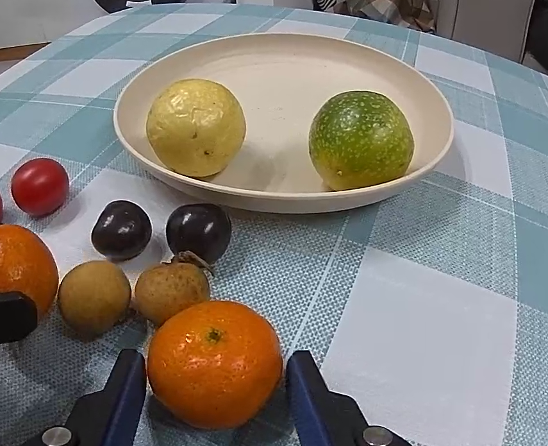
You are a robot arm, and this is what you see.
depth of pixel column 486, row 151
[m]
0.23 m
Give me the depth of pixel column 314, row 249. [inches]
7 in
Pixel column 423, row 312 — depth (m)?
0.15 m
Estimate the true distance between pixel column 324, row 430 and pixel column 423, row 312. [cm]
8 cm
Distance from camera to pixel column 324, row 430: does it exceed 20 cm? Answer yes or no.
no
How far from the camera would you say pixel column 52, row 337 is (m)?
0.14 m
